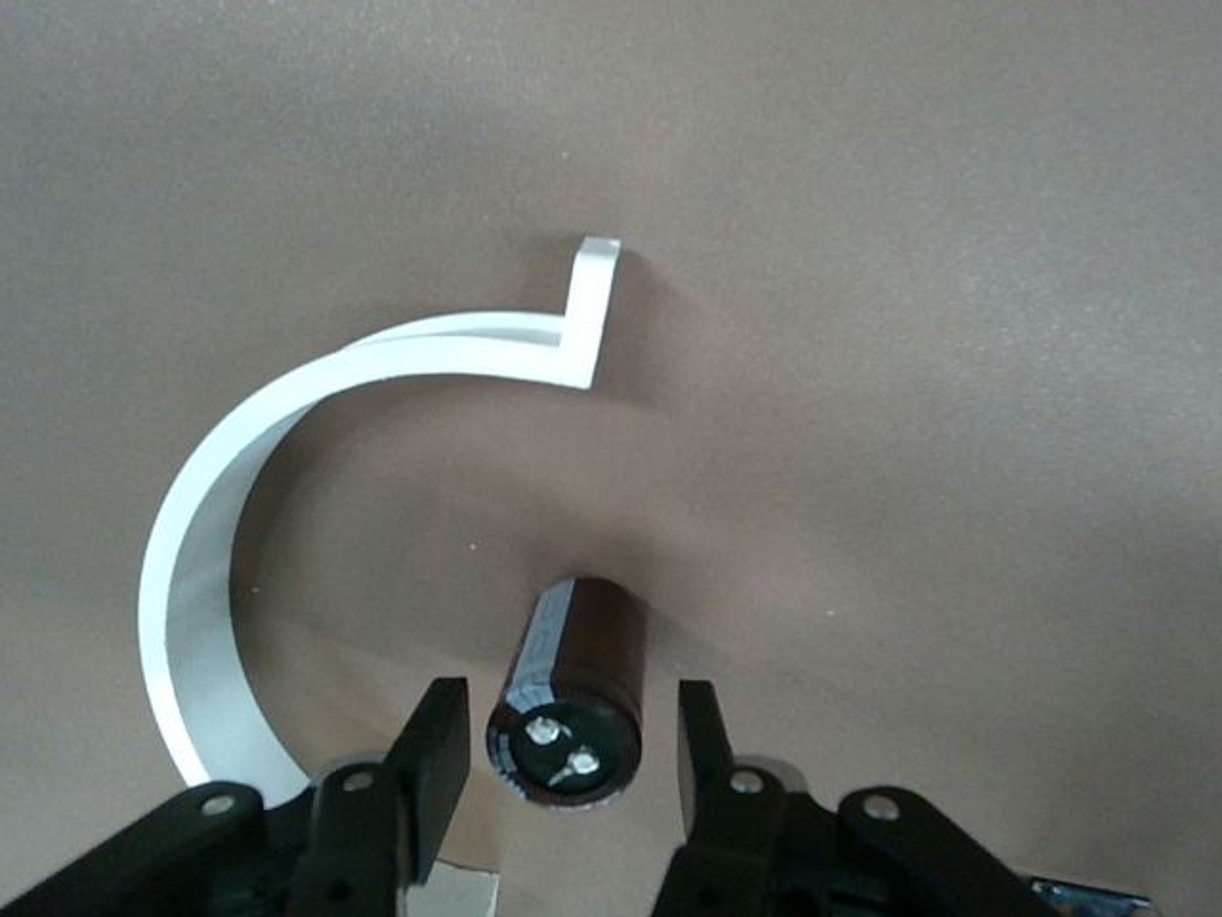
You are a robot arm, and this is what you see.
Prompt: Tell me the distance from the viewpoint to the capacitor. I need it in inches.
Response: 5 in.

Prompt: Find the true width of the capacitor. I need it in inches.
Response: 1 in.

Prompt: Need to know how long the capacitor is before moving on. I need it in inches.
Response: 2 in.

